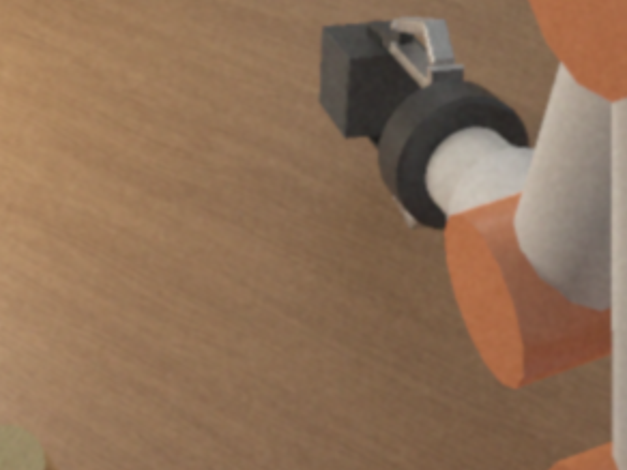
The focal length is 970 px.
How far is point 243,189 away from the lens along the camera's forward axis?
0.74 metres

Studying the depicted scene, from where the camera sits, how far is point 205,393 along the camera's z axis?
63.0 centimetres

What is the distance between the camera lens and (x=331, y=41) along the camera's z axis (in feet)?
2.17

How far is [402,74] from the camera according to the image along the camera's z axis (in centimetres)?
65.2

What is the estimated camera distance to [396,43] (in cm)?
61.4

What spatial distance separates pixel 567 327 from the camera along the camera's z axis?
412 millimetres

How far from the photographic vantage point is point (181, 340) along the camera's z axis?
65.7 centimetres
